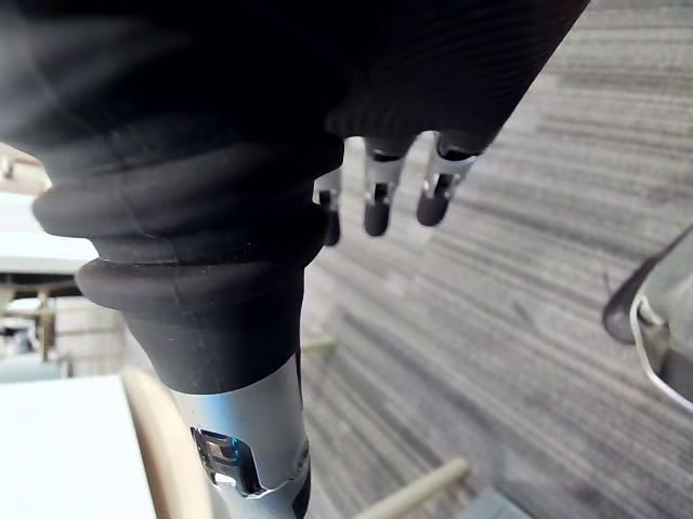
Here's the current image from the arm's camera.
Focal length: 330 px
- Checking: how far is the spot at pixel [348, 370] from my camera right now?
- 73.6 centimetres
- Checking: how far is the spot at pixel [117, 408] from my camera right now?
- 41.6 centimetres
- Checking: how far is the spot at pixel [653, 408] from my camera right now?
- 37.8 centimetres
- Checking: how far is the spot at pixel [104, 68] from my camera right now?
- 3.3 centimetres
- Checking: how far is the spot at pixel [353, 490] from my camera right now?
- 71.9 centimetres
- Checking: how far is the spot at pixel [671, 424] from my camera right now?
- 36.6 centimetres
